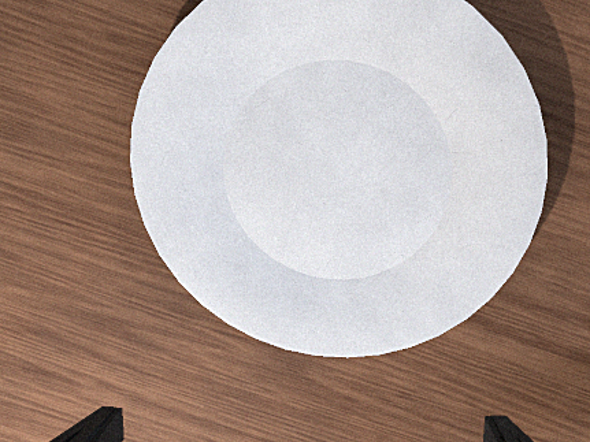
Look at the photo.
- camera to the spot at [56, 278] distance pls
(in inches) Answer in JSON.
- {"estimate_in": 15.3}
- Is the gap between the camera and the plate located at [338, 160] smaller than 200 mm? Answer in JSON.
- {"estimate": false}
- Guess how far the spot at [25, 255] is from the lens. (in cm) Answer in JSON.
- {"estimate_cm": 38.6}
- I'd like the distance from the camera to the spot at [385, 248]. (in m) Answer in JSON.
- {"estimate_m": 0.341}
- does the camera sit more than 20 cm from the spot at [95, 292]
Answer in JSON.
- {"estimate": true}
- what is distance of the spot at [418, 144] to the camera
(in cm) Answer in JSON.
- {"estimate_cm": 31.3}
